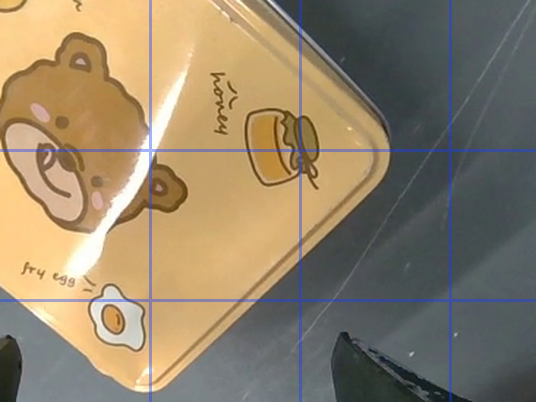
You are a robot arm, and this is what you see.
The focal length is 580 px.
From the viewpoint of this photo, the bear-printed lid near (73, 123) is 16 cm away.
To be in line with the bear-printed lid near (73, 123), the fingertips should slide 3 cm to the left.
